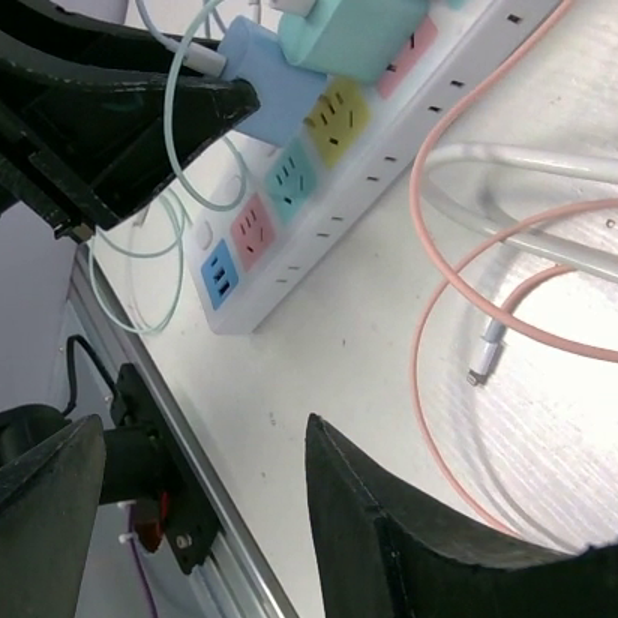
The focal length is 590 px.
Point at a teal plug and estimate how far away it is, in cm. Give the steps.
Position in the image: (350, 38)
Edge pixels: (281, 42), (405, 42)
Apparent size = 405 − 281 = 124 px
Actual size ≈ 5.0 cm
Depth = focal length × actual size ÷ apparent size = 590 × 5.0 ÷ 124 = 23.8 cm
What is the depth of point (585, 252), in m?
0.21
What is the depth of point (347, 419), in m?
0.32
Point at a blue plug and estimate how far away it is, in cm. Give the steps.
Position in the image: (287, 89)
Edge pixels: (227, 64), (308, 113)
Apparent size = √((308 − 227)² + (113 − 64)²) = 95 px
Actual size ≈ 4.3 cm
Depth = focal length × actual size ÷ apparent size = 590 × 4.3 ÷ 95 = 26.7 cm
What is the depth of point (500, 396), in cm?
24.4
